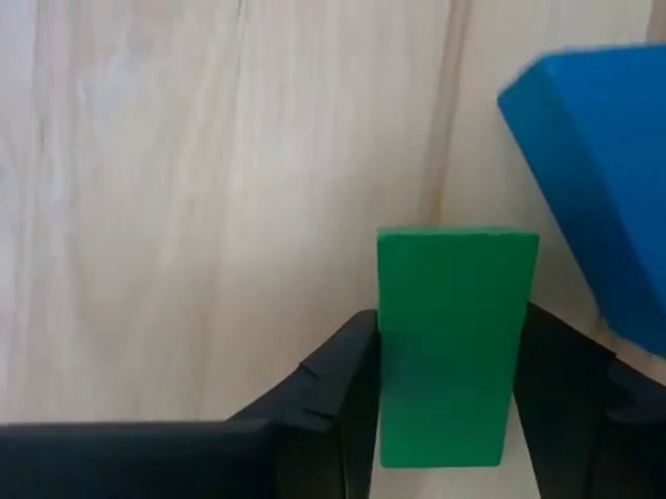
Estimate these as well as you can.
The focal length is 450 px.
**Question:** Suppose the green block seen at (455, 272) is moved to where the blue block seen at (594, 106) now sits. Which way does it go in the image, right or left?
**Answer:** right

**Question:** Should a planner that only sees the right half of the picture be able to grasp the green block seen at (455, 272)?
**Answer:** yes

